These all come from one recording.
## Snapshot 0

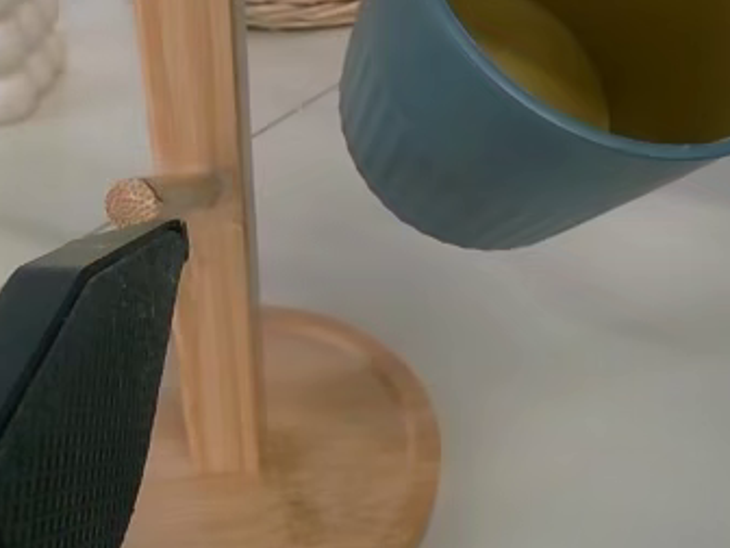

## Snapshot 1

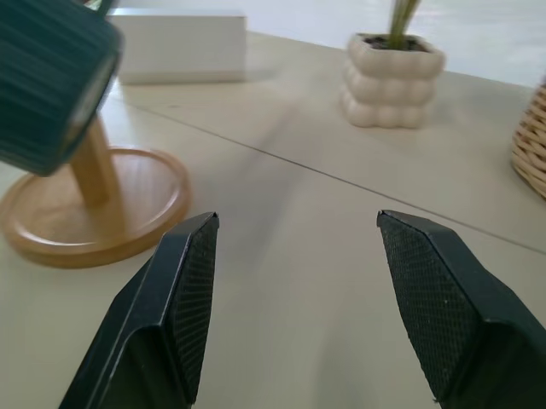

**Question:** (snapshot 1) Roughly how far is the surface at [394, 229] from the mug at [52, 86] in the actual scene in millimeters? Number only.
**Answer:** 125

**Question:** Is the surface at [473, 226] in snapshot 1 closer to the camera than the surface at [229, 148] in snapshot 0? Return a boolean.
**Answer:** False

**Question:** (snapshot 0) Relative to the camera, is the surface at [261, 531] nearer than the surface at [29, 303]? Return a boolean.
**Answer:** False

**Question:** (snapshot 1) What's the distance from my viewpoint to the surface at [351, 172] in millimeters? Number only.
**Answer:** 293

